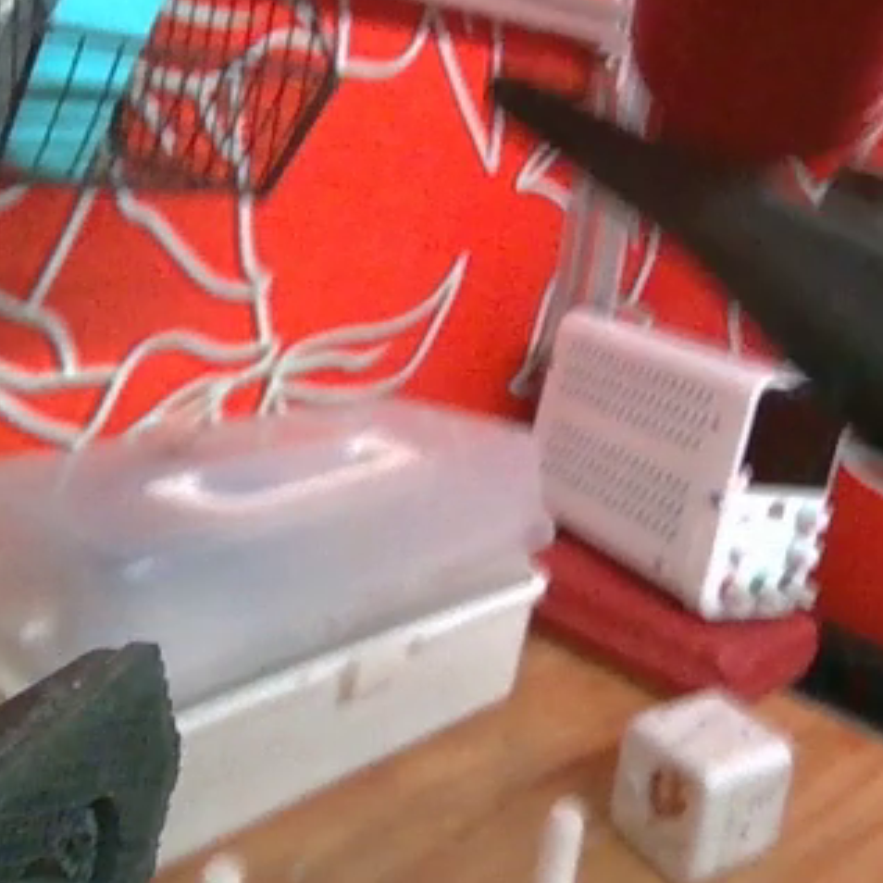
1. The white box located at x=703, y=773 width?
a) 3.3 centimeters b) 5.2 centimeters c) 8.4 centimeters
c) 8.4 centimeters
